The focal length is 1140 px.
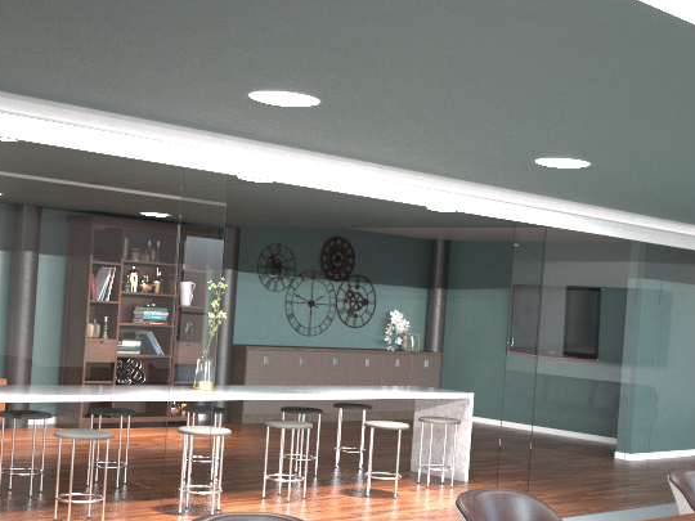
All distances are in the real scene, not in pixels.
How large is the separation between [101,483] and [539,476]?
9.68 ft

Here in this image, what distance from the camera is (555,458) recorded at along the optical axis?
6.90 m

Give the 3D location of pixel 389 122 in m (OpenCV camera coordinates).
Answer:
(0.16, -0.53, 4.43)

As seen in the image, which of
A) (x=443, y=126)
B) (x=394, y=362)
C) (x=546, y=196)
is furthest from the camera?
(x=394, y=362)

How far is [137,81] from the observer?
4.01m

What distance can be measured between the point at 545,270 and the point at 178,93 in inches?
127

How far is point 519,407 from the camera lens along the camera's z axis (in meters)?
6.68

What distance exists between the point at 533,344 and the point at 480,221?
216 centimetres

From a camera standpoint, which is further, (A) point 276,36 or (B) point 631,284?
(B) point 631,284

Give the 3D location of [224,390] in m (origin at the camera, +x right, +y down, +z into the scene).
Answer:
(-0.81, 0.87, 7.65)

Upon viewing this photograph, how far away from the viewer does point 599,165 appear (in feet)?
16.8

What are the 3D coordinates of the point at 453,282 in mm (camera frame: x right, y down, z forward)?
(1339, 275, 14326)

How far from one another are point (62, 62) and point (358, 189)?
223cm

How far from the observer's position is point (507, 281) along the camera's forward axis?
13651 mm

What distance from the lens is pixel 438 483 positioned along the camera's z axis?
870cm

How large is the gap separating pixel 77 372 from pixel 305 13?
242 centimetres

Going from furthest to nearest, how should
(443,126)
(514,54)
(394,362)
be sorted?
1. (394,362)
2. (443,126)
3. (514,54)

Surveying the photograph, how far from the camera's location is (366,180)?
5.81 metres

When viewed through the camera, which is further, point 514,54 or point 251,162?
point 251,162

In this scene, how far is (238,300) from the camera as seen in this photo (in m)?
12.5

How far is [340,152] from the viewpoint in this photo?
5406 mm

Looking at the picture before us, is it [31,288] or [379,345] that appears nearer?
[31,288]

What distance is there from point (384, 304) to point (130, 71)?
10.2 meters
